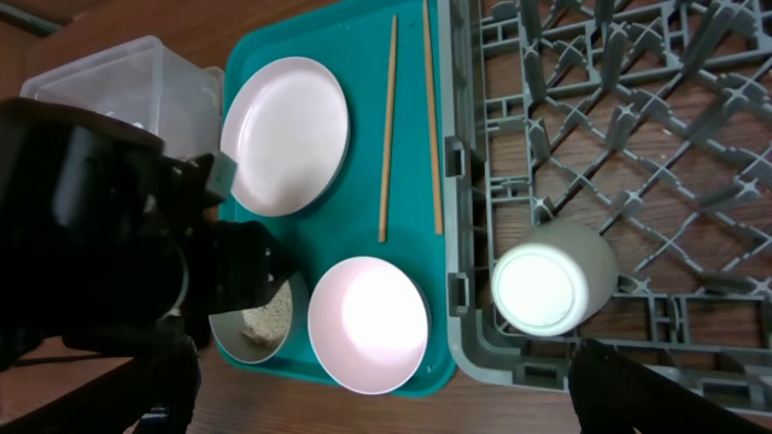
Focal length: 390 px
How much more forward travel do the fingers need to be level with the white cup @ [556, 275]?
It's 0.117 m.
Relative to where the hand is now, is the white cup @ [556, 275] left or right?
Right, I think.
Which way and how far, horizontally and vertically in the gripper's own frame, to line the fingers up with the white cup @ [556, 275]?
Shift 0.099 m to the right and 0.053 m down.
